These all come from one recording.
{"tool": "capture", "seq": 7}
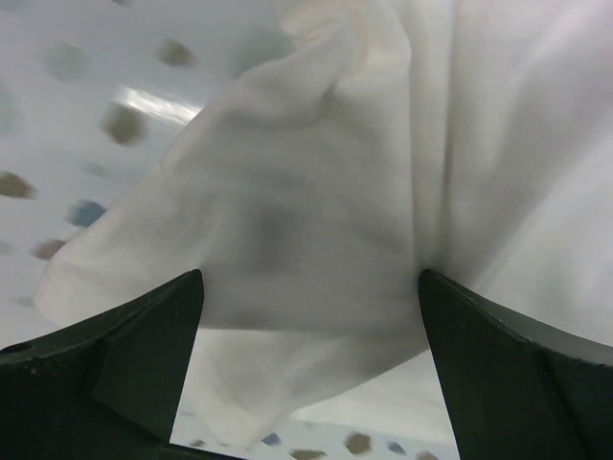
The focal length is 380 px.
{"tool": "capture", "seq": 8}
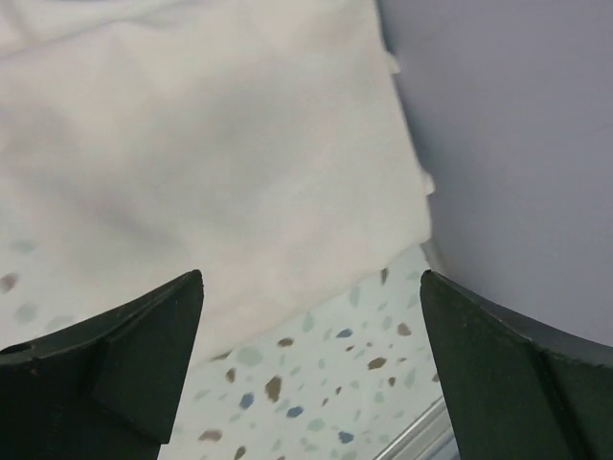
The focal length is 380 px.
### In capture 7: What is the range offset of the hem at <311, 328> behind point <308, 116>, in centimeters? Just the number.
3.8

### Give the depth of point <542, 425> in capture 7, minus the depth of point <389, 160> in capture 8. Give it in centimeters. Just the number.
-21.4

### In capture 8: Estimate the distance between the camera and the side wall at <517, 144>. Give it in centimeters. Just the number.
23.9

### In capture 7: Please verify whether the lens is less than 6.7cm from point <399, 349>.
no

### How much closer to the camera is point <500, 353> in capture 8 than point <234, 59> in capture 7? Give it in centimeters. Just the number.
3.4

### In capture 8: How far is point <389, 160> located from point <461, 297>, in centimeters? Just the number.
19.0

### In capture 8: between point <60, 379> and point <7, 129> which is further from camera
point <7, 129>

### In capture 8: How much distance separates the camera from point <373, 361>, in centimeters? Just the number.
37.4

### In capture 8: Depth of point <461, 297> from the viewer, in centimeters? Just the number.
11.1

